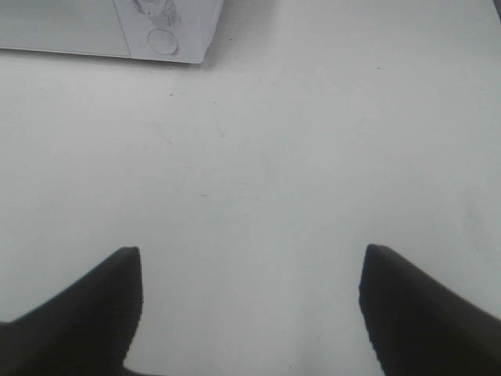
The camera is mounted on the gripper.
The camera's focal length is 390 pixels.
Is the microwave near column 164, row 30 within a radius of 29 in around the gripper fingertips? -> Yes.
